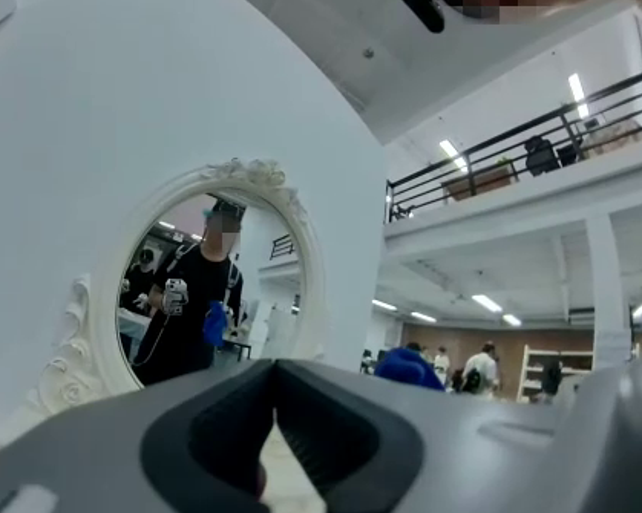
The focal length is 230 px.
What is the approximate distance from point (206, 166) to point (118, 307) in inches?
15.19

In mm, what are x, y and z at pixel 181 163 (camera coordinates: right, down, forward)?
(-326, -227, 460)

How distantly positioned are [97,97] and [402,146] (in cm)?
551.7

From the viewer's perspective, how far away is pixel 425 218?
2953mm

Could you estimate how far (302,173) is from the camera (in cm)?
69.4

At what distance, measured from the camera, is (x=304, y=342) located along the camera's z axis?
59.9 centimetres

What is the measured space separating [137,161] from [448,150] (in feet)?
18.777

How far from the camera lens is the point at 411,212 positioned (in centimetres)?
349.2

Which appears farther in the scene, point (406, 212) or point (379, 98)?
point (379, 98)

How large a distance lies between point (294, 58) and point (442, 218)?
2526 mm

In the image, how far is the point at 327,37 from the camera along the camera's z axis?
311.3 cm

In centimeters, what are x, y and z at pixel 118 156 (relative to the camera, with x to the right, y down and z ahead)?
(-45.3, -23.2, 37.4)

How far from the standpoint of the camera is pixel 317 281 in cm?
63.3

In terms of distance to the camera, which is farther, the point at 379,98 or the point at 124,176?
the point at 379,98

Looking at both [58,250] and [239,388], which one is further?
[58,250]

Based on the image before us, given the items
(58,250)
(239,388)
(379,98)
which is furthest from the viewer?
(379,98)

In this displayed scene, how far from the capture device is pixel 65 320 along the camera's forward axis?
28.3cm

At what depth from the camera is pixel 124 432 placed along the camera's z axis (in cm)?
3.8

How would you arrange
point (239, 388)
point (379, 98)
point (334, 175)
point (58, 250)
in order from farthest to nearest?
1. point (379, 98)
2. point (334, 175)
3. point (58, 250)
4. point (239, 388)

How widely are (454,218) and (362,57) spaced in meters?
3.257

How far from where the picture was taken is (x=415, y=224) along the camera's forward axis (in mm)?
3031

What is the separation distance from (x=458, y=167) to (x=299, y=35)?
11.195ft

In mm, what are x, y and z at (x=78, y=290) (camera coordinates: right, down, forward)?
(-468, 77, 301)
